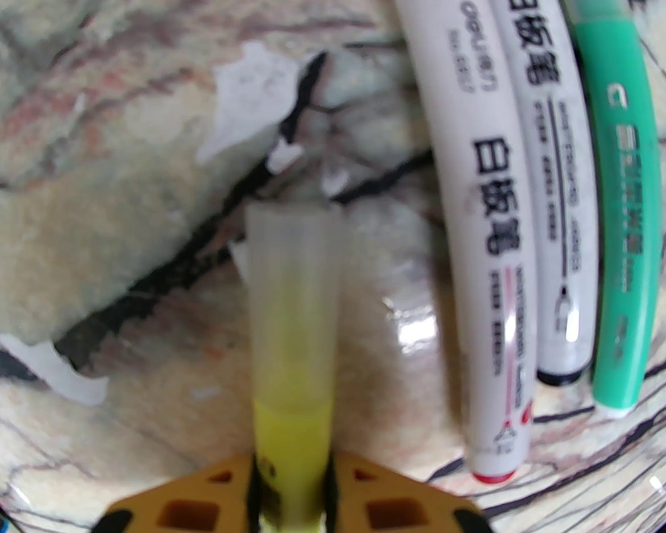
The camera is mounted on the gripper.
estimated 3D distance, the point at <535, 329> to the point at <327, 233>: 42 mm
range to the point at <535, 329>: 70 mm
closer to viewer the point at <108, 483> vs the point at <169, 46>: the point at <169, 46>
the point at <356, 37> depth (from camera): 64 mm
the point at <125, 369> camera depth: 78 mm
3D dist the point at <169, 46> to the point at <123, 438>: 85 mm
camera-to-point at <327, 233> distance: 66 mm
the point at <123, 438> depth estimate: 84 mm
